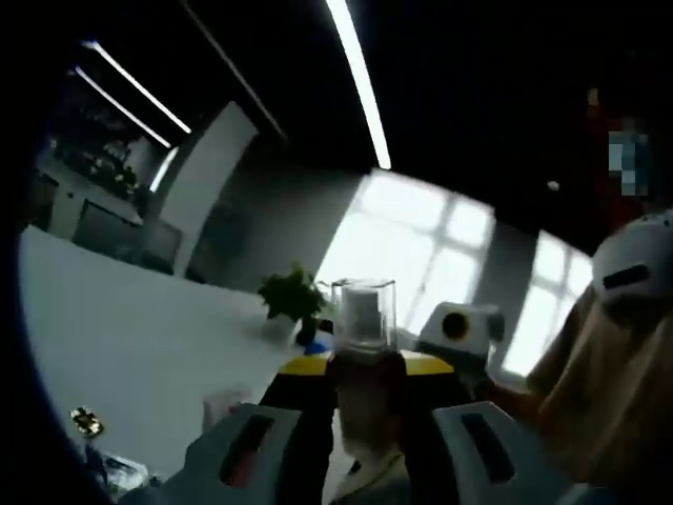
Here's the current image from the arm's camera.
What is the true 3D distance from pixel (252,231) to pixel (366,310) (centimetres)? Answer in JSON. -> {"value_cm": 310}
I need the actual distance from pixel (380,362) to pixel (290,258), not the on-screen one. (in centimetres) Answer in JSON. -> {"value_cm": 269}
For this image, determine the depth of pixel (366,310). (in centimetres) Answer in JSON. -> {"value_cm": 10}
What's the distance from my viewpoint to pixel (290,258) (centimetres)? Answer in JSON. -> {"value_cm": 266}
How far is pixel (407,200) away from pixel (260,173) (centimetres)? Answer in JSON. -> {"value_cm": 223}
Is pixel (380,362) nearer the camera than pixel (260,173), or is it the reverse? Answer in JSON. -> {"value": "pixel (380,362)"}
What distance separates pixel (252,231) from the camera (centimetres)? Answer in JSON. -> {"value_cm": 281}
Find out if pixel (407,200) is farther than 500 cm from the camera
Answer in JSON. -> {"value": false}
